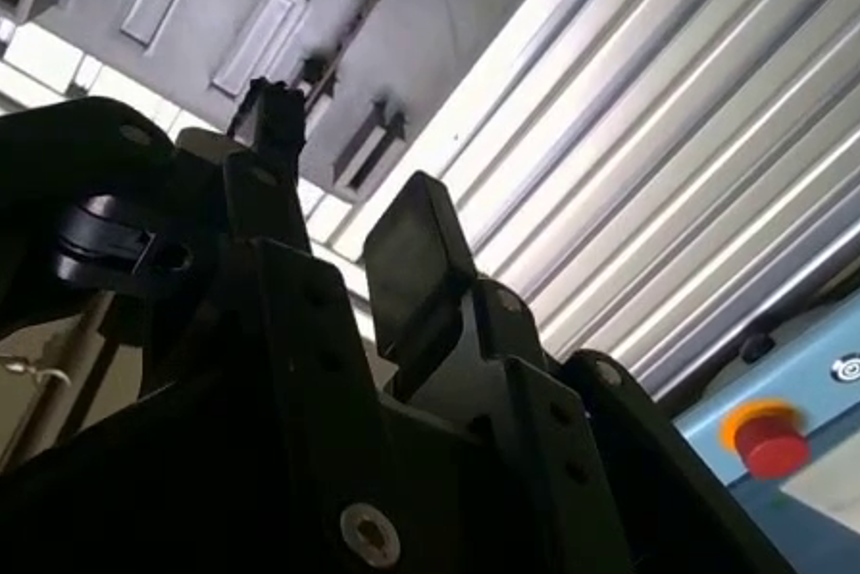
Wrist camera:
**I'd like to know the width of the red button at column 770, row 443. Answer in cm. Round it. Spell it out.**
Three centimetres

